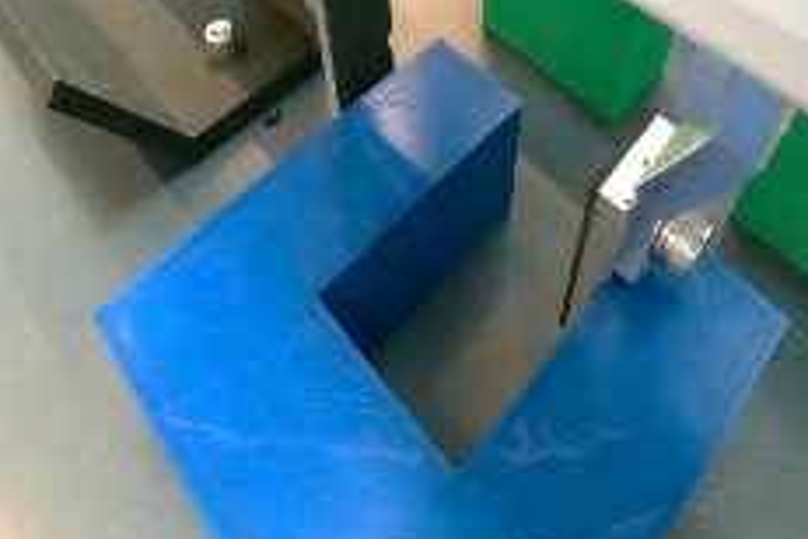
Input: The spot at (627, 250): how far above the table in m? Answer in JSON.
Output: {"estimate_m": 0.029}
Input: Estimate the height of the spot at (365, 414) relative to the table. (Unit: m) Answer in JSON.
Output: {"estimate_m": 0.030}
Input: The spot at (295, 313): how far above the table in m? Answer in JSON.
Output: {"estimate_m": 0.030}
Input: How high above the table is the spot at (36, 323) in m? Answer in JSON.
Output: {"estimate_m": 0.000}
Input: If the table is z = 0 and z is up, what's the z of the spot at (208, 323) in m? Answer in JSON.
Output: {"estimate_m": 0.030}
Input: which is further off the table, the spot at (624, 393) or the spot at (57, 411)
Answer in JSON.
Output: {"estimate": "spot at (624, 393)"}
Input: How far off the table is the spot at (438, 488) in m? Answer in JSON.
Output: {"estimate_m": 0.030}
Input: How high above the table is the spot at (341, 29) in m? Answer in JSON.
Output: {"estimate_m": 0.027}
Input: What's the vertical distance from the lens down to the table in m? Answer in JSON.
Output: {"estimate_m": 0.120}
